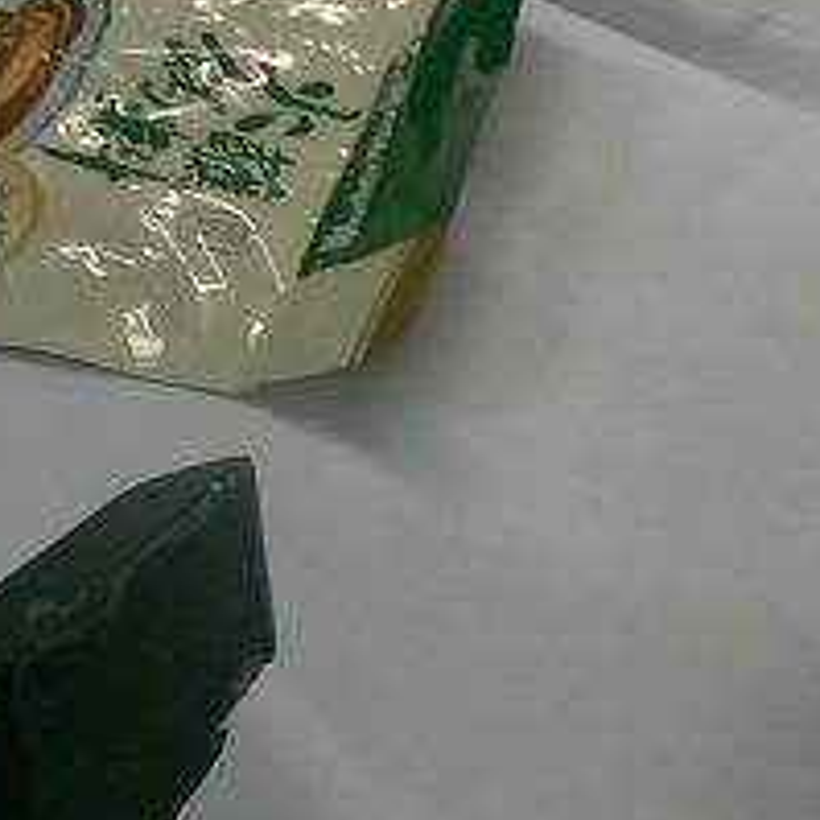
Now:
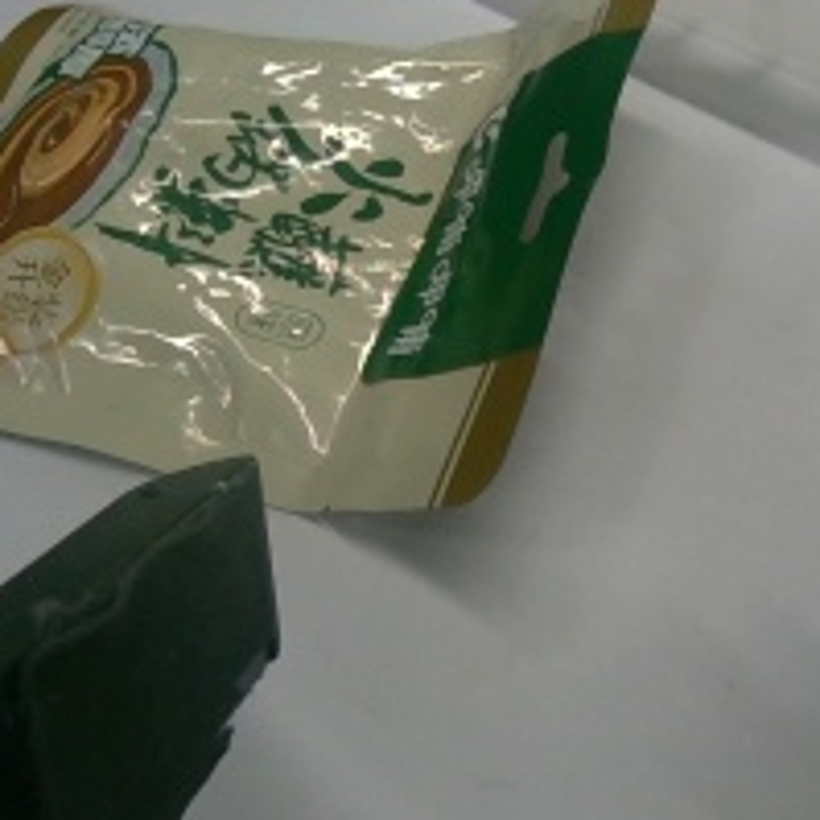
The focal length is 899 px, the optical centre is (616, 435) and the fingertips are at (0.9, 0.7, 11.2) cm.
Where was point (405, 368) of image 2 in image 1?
[335, 261]
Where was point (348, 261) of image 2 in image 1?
[281, 172]
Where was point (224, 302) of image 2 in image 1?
[165, 213]
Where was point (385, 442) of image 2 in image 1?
[313, 321]
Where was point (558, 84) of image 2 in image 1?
out of view
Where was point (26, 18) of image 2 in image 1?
out of view
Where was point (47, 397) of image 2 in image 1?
out of view
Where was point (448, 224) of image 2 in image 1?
[375, 134]
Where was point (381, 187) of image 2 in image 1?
[311, 106]
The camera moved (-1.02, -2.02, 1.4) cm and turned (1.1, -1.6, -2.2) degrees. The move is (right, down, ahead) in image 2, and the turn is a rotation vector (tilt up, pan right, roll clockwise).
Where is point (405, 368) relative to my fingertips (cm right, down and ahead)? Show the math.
In image 1: (335, 261)
Lens distortion: small
Without the rotation = (335, 261) rotated by (-1.1, 1.6, 2.2) degrees = (370, 270)
Disparity in y = 270 − 368 = -98 px
Pixels from centre = 270 − 435 = -165 px
Depth = (focal length × move down − pixels from centre × move ahead) / disparity = (899 × (-2.02) − (-165) × 1.4) / (-98) = (-1815.98 − (-231)) / (-98) = -1584.98 / (-98) = 16.2 cm
Right of the camera = (x − centre x) × depth / focal length = (405 − 616) × 16.2 / 899 = -3.8 cm
Down from the camera = (y − centre y) × depth / focal length = (368 − 435) × 16.2 / 899 = -1.2 cm
Offset = (right, down, depth) − fingertips = (-3.8, -1.2, 16.2) − (0.9, 0.7, 11.2) = (-4.7, -1.9, 5.0) cm
If I closed now, would that point be between the fingertips? no
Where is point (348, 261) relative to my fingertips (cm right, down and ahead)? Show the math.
In image 1: (281, 172)
Lens distortion: small
Without the rotation = (281, 172) rotated by (-1.1, 1.6, 2.2) degrees = (321, 181)
Disparity in y = 181 − 261 = -80 px
Pixels from centre = 181 − 435 = -254 px
Depth = (focal length × move down − pixels from centre × move ahead) / disparity = (899 × (-2.02) − (-254) × 1.4) / (-80) = (-1815.98 − (-355.6)) / (-80) = -1460.38 / (-80) = 18.3 cm
Right of the camera = (x − centre x) × depth / focal length = (348 − 616) × 18.3 / 899 = -5.5 cm
Down from the camera = (y − centre y) × depth / focal length = (261 − 435) × 18.3 / 899 = -3.5 cm
Offset = (right, down, depth) − fingertips = (-5.5, -3.5, 18.3) − (0.9, 0.7, 11.2) = (-6.4, -4.2, 7.1) cm
If I closed now, would that point be between the fingertips? no
